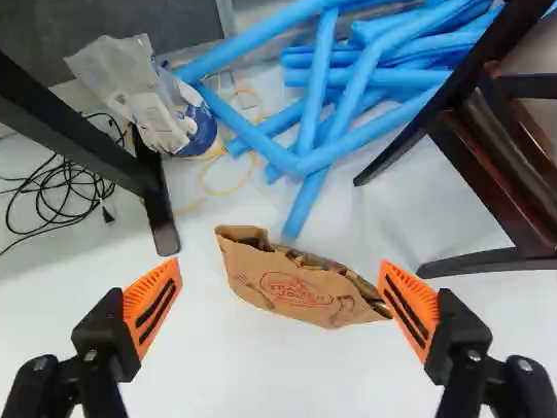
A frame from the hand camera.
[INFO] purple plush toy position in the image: Purple plush toy not found.
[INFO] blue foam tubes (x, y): (353, 92)
